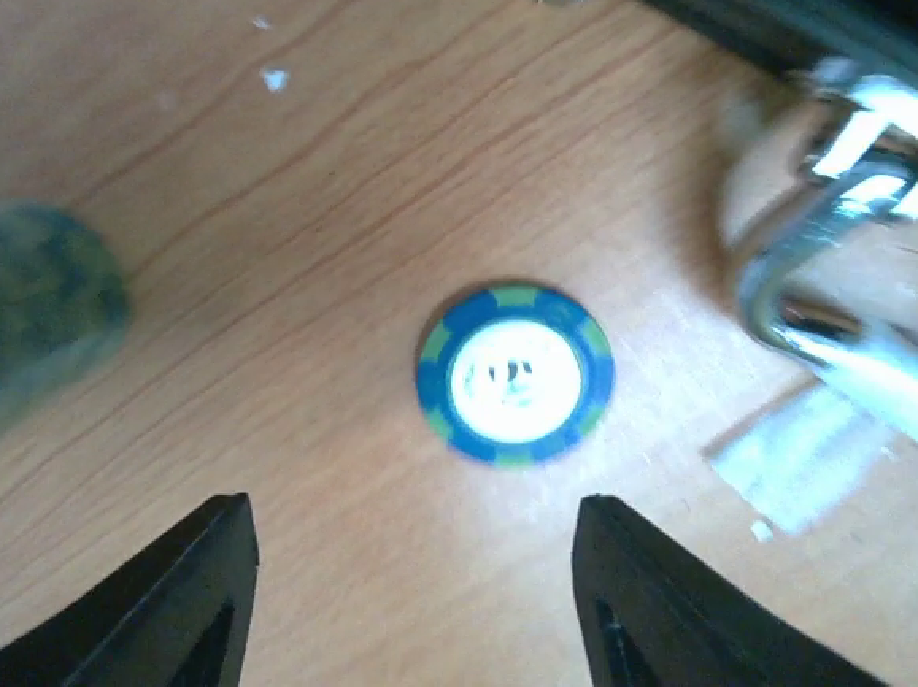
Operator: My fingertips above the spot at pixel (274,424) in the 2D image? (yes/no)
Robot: No
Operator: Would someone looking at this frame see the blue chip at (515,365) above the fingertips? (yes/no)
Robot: Yes
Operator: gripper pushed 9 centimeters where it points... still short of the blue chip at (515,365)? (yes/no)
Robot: No
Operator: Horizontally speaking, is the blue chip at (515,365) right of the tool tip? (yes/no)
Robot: Yes
